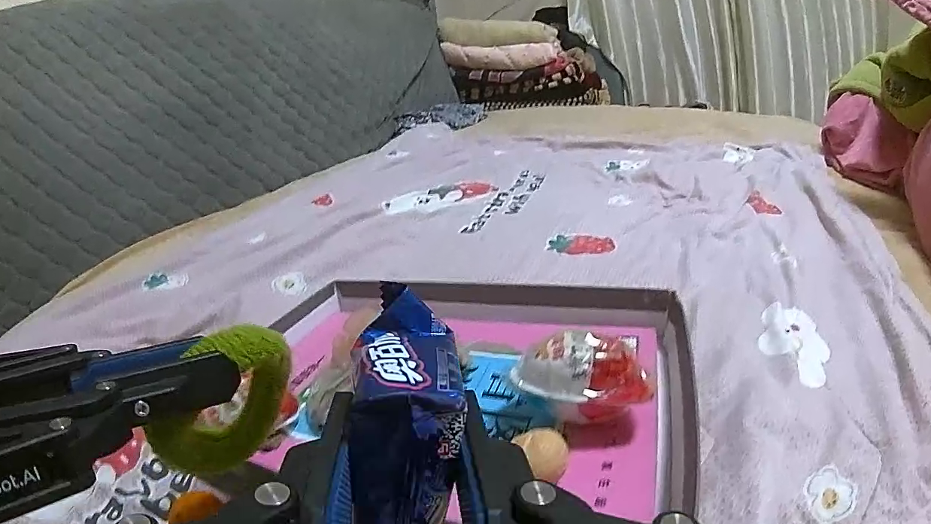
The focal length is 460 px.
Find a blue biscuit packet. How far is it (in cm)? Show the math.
Position in the image: (409, 392)
Endpoints: (347, 436), (461, 443)
Size in pixels = √((461 − 347)² + (443 − 436)²) = 114 px
Actual size ≈ 2.5 cm
Depth = focal length × actual size ÷ size in pixels = 460 × 2.5 ÷ 114 = 10.1 cm
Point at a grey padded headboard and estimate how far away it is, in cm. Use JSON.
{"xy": [92, 124], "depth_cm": 67.3}
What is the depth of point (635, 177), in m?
0.634
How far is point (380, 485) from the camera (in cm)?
10.0
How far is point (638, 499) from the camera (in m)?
0.178
